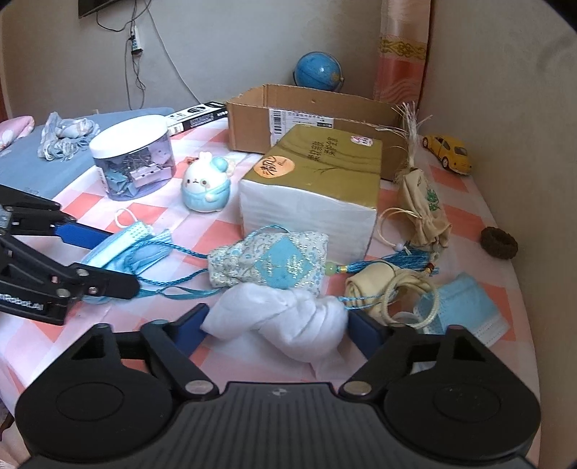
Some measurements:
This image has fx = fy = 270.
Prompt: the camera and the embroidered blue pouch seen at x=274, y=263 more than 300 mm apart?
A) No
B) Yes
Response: A

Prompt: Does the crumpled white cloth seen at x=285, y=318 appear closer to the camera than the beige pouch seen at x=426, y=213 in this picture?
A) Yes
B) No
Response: A

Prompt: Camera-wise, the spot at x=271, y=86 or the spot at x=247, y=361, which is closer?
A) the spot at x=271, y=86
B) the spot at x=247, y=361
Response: B

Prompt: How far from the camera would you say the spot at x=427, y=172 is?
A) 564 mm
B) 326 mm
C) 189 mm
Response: B

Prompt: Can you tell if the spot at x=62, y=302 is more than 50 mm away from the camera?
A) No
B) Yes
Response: B

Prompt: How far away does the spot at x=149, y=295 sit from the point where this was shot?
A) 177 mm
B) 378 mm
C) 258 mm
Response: A

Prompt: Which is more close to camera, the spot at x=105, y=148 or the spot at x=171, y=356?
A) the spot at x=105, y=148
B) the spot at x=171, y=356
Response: B

